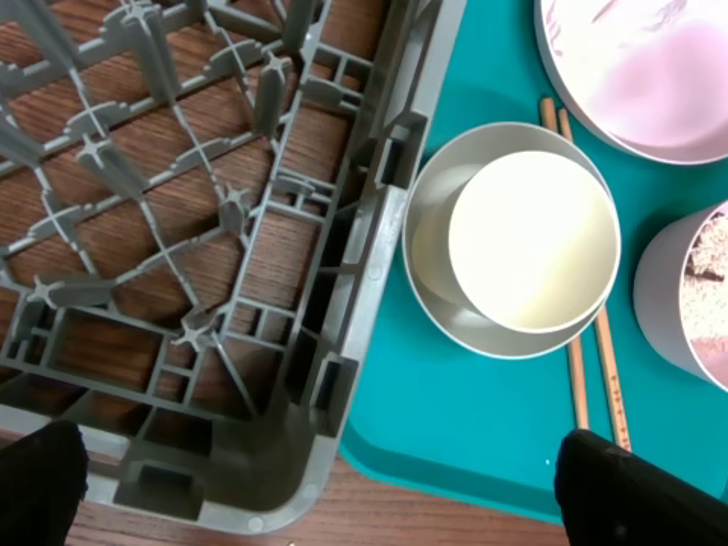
<question>Camera distance of the surface at 266,411? Measure in cm.</question>
<answer>25.7 centimeters</answer>
<question>Tell me how far it is between the surface at 26,138 and the surface at 82,235. Measure in cm.</question>
<answer>5.5 centimeters</answer>
<question>the surface at 643,273 further from lens than the surface at 62,476</question>
<answer>Yes</answer>
<question>Work out how far the surface at 38,401 is from the camera's viewpoint. Measure in cm.</question>
<answer>21.0 centimeters</answer>
<question>How far off is the surface at 446,446 from whoever took this picture? Measure in cm.</question>
<answer>29.4 centimeters</answer>
<question>Now determine: the surface at 26,138 or the surface at 82,235, which is farther from the camera?</question>
<answer>The surface at 82,235</answer>
